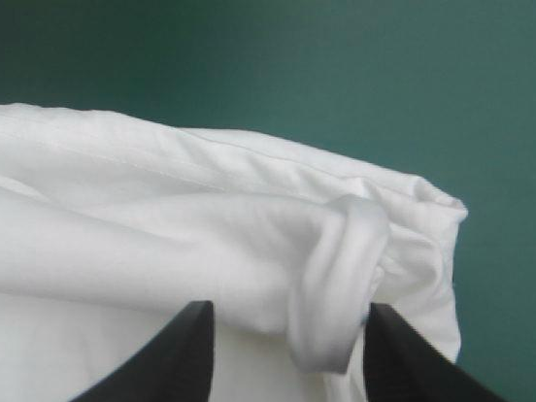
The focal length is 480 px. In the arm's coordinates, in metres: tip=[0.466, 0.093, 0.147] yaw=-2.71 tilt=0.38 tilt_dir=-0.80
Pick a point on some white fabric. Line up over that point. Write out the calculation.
White fabric: at (115, 218)
Spot straight below the gripper: (294, 324)
Offset right in the image: about -0.066 m
Offset up in the image: about 0.027 m
Image right, in the arm's axes = (cos(yaw), sin(yaw)) = (cos(-2.71), sin(-2.71)) = (-0.908, -0.418)
Image up, in the arm's axes = (-sin(yaw), cos(yaw)) = (0.418, -0.908)
Move = offset right * image right + offset up * image up = -0.066 * (-0.908, -0.418) + 0.027 * (0.418, -0.908) = (0.071, 0.003) m
Target = tip + move = (0.466, 0.093) + (0.071, 0.003) = (0.537, 0.096) m
Length of the move = sqrt(0.071^2 + 0.003^2) = 0.071 m
Lined up before moving (within 0.02 m)? 0.071 >= 0.02, so no
